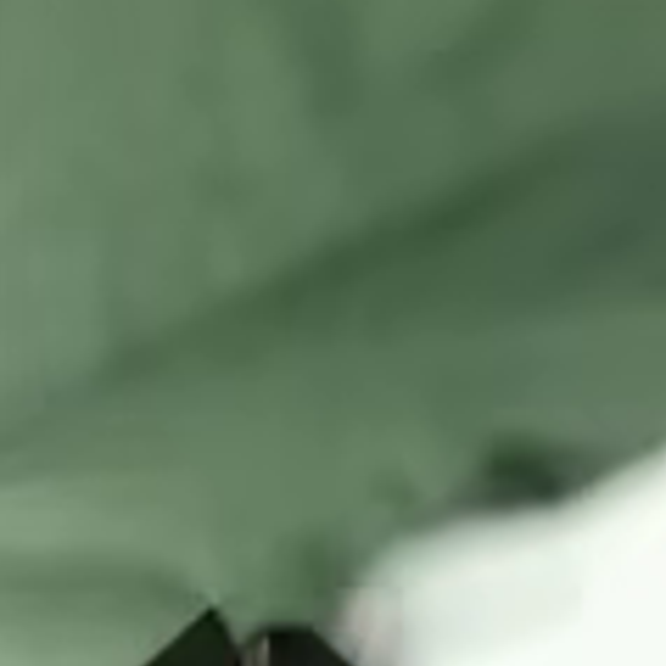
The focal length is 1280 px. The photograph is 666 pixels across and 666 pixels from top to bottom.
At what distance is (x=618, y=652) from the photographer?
21.5 centimetres

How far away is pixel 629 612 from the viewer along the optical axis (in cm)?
21.2

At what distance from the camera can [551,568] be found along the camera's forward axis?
217 millimetres

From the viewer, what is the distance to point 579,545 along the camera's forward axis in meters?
0.214

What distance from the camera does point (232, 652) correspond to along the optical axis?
170mm

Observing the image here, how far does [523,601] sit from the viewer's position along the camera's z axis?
0.723 feet

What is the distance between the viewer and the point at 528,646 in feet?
0.727

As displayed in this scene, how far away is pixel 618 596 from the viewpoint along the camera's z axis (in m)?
0.212
